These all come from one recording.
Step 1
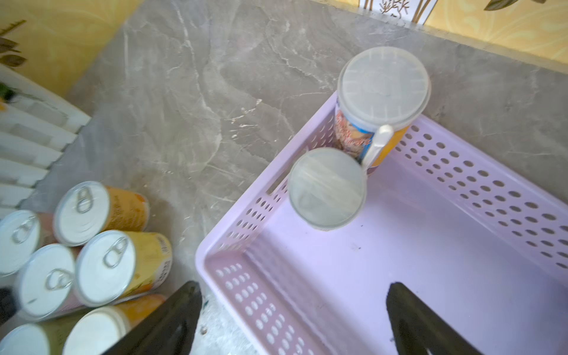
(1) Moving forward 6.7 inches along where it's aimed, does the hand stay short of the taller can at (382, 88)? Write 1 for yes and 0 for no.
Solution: 0
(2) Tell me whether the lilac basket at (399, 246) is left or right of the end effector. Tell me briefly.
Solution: Going by the photo, right.
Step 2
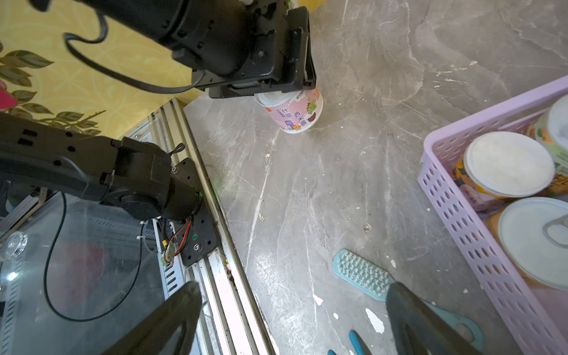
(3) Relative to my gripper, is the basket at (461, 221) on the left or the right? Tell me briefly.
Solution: From what I can see, right.
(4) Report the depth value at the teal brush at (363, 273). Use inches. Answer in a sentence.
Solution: The depth is 9.9 inches.
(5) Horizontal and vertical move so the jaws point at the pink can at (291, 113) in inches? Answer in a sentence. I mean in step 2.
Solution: Shift 0.1 inches right and 1.7 inches up.
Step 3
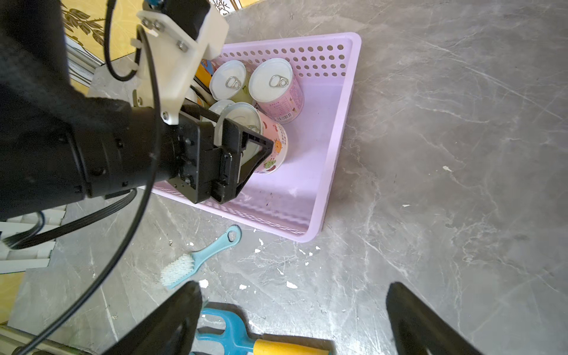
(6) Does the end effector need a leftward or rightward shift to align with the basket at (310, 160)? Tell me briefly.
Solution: The basket at (310, 160)? right.
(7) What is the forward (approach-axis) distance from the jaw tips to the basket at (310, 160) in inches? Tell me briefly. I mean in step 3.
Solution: Roughly 9.4 inches.
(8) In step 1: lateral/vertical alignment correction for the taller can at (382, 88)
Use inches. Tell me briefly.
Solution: 2.6 inches right and 3.0 inches up.
